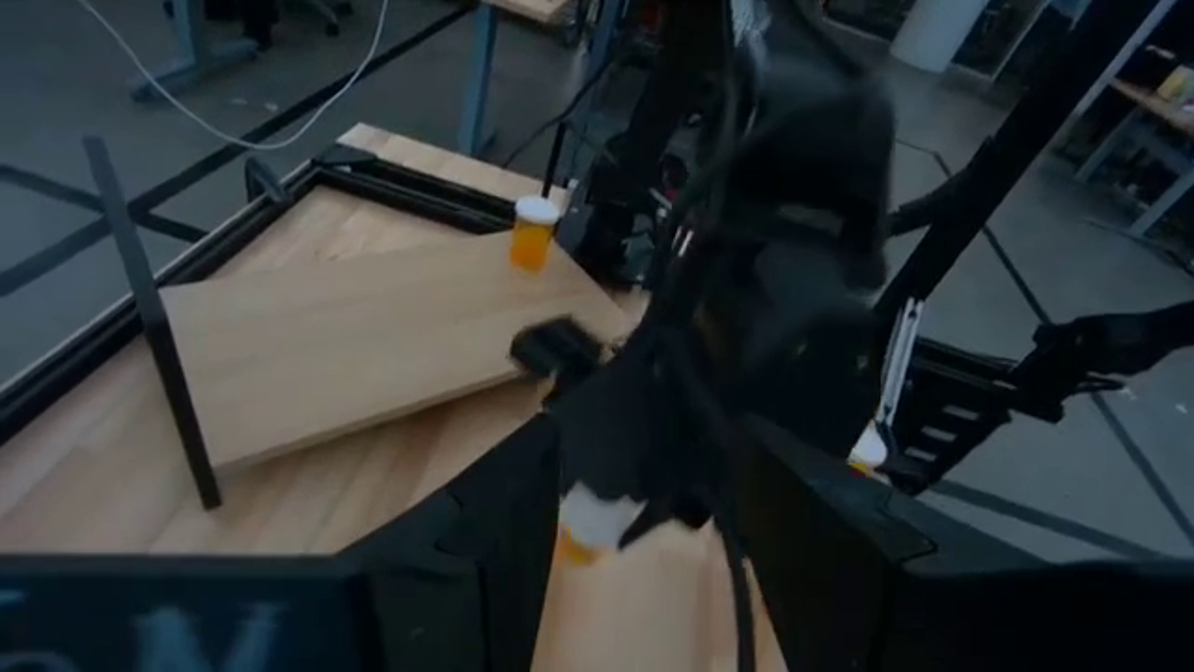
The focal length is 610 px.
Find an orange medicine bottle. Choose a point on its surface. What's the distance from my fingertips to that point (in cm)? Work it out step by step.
Where the fingertips would meet: at (656, 447), depth ≈ 11.0 cm
Orange medicine bottle: at (536, 213), depth ≈ 62.4 cm
Ahead = object depth - fingertip depth = 62.4 - 11.0 = 51.4 cm
Right of the fingertips ≈ -7.7 cm
Down from the fingertips ≈ -15.1 cm
Distance = √(ahead² + right² + down²) = √(51.4² + (-7.7)² + (-15.1)²) = 54.1 cm
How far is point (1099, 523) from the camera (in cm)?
198.5
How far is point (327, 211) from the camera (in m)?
0.714
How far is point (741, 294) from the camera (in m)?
0.231
